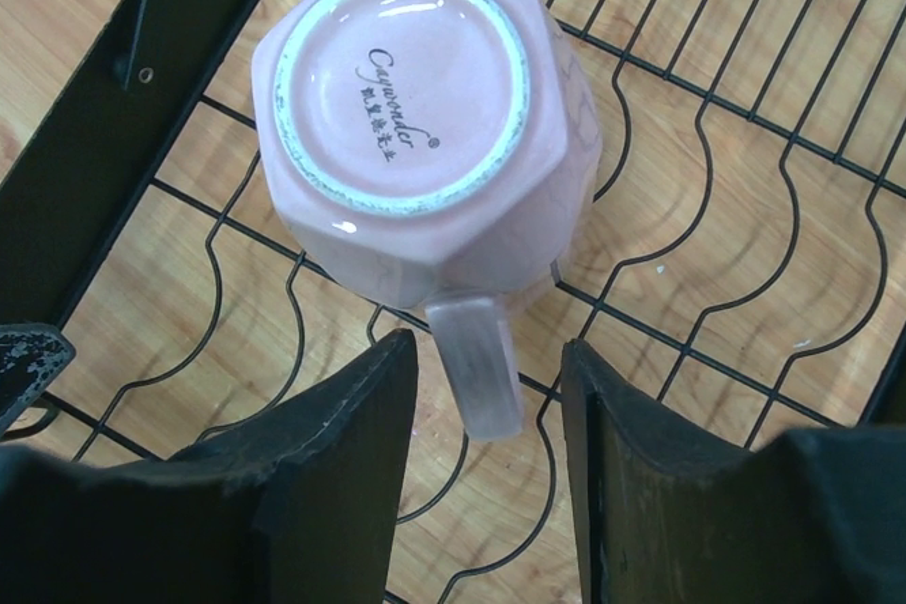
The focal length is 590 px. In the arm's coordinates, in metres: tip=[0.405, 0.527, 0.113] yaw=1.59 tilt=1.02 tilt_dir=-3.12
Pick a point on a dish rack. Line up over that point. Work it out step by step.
Dish rack: pixel (801, 72)
Where the gripper would land: (486, 344)
Gap right in the image ≈ 0.130 m
Gap up in the image ≈ 0.116 m
Image right, in the arm's axes = (cos(yaw), sin(yaw)) = (cos(1.59), sin(1.59)) = (-0.019, 1.000)
Image up, in the arm's axes = (-sin(yaw), cos(yaw)) = (-1.000, -0.019)
Move = gap right × image right + gap up × image up = 0.130 × (-0.019, 1.000) + 0.116 × (-1.000, -0.019) = (-0.118, 0.128) m
New position = tip + move = (0.405, 0.527) + (-0.118, 0.128) = (0.287, 0.655) m
Length of the move = √((-0.118)² + 0.128²) = 0.174 m
Lined up before the move (within 0.02 m)? 0.174 ≥ 0.02, so no
